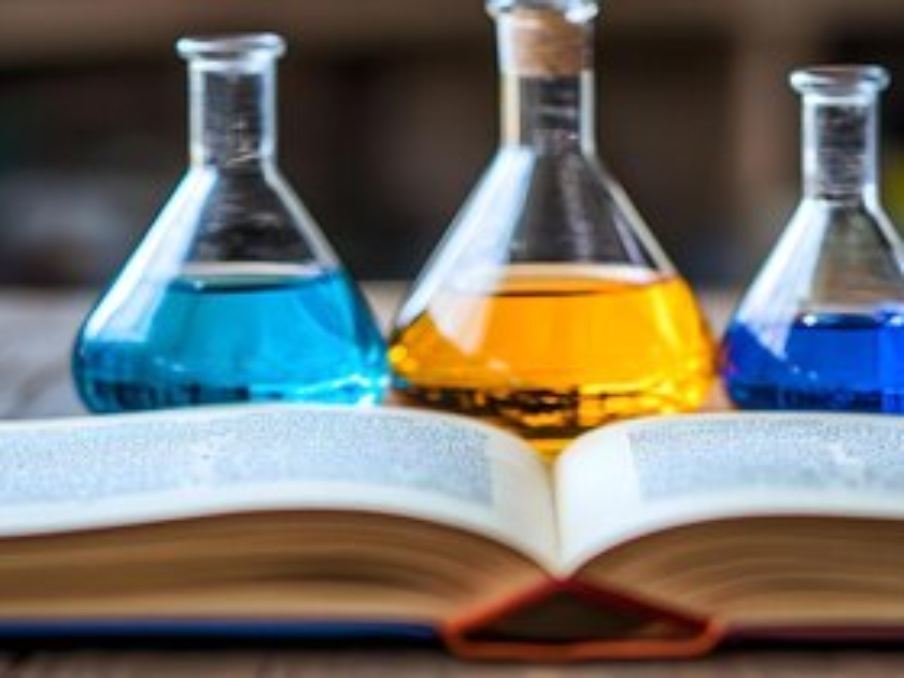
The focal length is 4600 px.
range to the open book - 1.030m
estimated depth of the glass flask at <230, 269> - 1.210m
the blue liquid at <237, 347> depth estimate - 1.200m
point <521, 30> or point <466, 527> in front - Point <466, 527>
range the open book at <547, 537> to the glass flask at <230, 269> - 0.208m
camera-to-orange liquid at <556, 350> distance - 1.178m
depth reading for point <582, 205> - 1.201m
